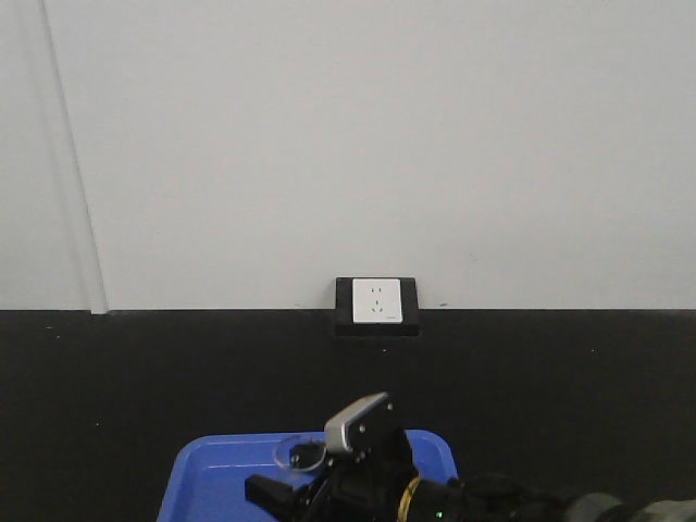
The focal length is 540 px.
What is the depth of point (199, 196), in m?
0.910
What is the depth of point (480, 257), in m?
0.965
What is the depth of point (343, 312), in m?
0.940
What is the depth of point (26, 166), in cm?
89.0
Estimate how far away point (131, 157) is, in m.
0.891
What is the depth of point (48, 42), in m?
0.796
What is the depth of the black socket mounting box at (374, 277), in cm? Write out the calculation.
Edge pixels: (335, 278), (414, 276)
Physical size: about 14.5 cm
Size in pixels = sqrt((414 - 335)^2 + (278 - 276)^2) = 79 px
Distance = focal length * physical size / size in pixels = 540 * 14.5 / 79 = 99.1 cm
